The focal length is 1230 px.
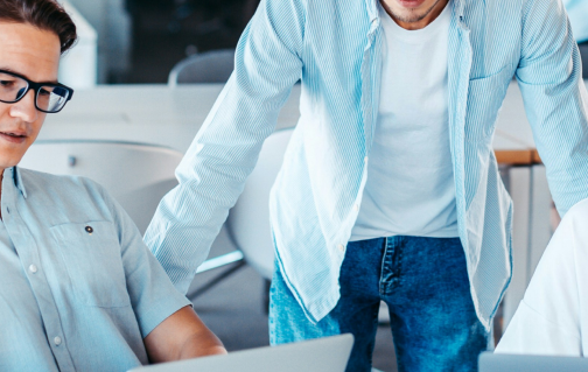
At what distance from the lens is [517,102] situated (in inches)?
146

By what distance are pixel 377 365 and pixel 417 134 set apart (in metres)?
1.72

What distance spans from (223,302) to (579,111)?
239cm

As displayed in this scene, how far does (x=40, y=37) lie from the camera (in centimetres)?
163

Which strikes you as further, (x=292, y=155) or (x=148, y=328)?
(x=292, y=155)

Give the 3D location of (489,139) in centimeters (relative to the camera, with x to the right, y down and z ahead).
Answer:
(33, -8, 205)

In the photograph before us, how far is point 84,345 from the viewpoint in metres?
1.68

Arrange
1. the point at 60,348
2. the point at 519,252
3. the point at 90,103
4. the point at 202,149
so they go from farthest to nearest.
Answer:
the point at 90,103
the point at 519,252
the point at 202,149
the point at 60,348

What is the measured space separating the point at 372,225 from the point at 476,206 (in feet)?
0.58

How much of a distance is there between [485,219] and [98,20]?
16.3 feet

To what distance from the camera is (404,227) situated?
2.07 metres

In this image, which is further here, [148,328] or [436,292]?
[436,292]

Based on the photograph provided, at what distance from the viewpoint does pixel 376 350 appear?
378cm

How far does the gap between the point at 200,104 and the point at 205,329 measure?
200 centimetres

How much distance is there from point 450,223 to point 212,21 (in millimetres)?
5328

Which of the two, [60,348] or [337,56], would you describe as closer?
[60,348]

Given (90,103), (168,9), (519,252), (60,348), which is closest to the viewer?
(60,348)

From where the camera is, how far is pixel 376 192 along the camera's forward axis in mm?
2059

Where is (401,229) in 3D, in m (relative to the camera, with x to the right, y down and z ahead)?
(0.18, 0.07, 2.07)

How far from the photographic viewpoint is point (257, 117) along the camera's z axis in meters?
1.97

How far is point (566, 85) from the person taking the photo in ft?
6.56

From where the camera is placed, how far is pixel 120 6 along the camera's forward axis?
7.06 meters

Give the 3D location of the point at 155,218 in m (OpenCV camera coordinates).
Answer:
(-0.22, 0.05, 1.95)
